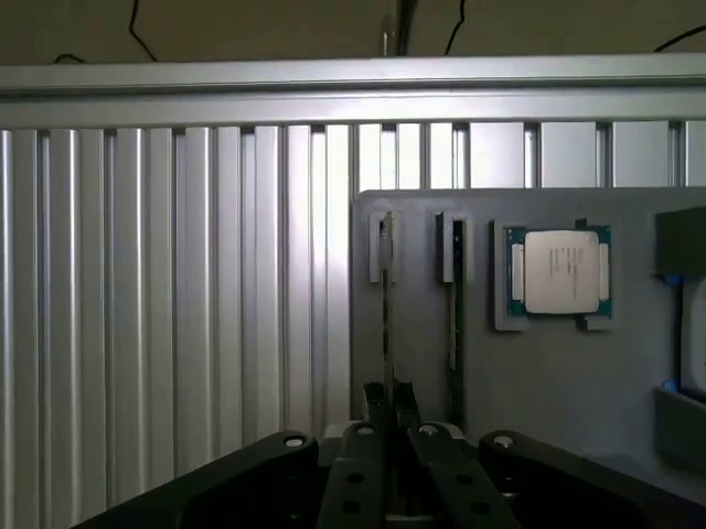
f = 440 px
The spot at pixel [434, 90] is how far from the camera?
24 cm or so.
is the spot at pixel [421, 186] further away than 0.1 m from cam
yes
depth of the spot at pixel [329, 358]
That's 24 cm.
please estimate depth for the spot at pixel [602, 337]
Looks like 23 cm.
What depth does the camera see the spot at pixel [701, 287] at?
21 cm.
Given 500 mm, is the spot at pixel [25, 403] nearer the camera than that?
yes
